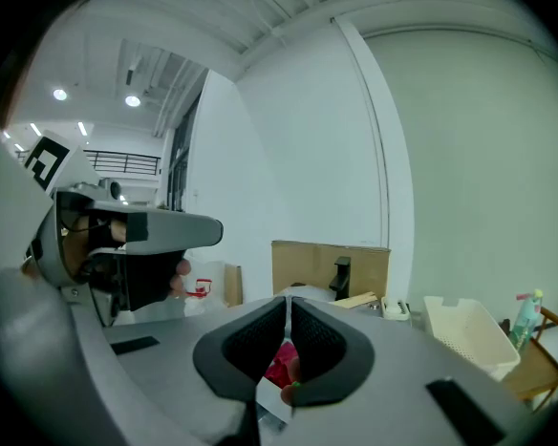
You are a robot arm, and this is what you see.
1. Based on this photo, what's the distance between pixel (169, 152) and pixel (295, 225)? Use mm. Just the number.
5607
2. Based on this photo, what's the distance between pixel (274, 107) and pixel (322, 105)? Use mm. Just the number.
383
3. Based on this photo, what's the distance between pixel (284, 263) and pixel (247, 94)? Use mm. Just the number.
1483
